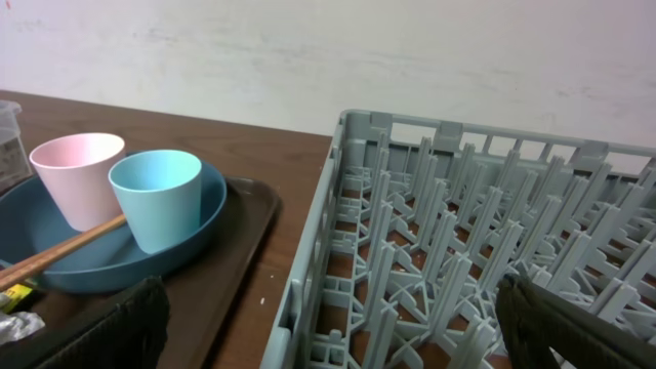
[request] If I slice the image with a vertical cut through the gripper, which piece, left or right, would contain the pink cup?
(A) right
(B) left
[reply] (B)
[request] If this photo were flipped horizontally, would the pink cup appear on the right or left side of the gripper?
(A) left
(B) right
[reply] (B)
